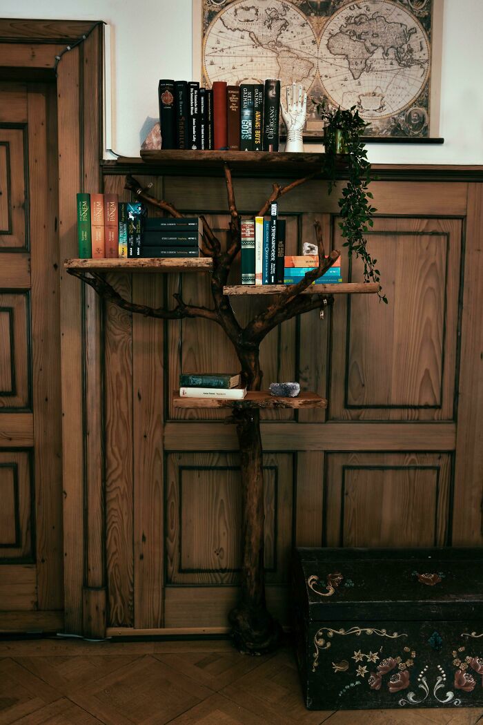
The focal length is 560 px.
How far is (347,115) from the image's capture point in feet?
6.35

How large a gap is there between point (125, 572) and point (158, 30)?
2103 millimetres

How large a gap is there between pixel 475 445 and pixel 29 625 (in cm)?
200

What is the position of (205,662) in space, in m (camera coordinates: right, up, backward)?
(-0.14, -1.15, -2.14)

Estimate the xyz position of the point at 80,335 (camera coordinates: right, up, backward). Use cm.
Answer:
(-63, 10, -218)

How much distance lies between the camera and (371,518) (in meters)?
2.32

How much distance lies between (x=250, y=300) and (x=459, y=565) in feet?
4.19

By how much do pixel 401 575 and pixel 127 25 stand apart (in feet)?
7.38

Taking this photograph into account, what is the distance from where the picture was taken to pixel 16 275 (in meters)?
2.28

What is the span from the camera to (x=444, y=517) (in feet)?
7.64

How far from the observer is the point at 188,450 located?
2250mm

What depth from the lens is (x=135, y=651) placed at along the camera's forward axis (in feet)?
7.25

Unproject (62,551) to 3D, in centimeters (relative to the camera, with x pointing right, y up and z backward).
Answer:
(-76, -80, -239)

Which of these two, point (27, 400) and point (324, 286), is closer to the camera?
point (324, 286)

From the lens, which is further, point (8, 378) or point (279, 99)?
point (8, 378)

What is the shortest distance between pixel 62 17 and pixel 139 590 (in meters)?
2.22

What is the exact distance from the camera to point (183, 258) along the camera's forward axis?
1.89 metres

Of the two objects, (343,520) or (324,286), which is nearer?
(324,286)

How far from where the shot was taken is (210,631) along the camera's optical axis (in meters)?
2.30

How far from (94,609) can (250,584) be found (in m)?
0.65

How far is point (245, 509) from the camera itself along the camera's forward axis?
214cm
